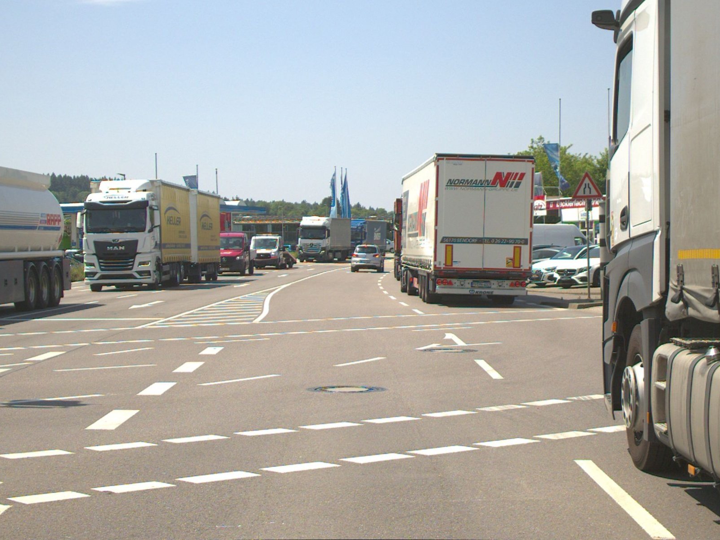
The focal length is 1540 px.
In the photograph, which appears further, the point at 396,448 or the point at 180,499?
the point at 396,448

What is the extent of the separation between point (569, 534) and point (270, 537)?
5.19 ft

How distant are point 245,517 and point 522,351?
44.1 feet

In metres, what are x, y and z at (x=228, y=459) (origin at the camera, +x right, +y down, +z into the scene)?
(-0.93, 1.33, 10.92)

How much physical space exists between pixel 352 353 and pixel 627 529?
13.2 meters

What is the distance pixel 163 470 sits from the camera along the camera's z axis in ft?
33.8

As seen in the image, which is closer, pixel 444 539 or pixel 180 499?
pixel 444 539

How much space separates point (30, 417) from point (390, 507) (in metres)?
5.46

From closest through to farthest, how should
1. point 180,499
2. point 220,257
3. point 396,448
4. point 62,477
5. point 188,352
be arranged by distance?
point 180,499, point 62,477, point 396,448, point 188,352, point 220,257

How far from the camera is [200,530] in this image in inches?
324

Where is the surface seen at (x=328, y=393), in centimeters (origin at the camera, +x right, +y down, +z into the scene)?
(-32, 125, 1568)

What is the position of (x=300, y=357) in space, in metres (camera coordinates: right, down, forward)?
(-0.80, 1.18, 20.71)

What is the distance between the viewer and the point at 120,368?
1895 centimetres

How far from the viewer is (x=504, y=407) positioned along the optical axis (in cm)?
1459

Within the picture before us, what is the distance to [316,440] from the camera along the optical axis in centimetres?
1200

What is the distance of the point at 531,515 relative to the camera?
28.5ft

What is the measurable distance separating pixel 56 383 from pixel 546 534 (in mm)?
9810

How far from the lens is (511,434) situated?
40.7 feet

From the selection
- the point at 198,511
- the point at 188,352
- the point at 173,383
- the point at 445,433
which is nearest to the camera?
the point at 198,511

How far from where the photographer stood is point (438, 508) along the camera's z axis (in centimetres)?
888

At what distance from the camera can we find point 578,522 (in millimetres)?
8496

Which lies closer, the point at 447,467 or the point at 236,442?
the point at 447,467

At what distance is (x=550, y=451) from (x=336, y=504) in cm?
287
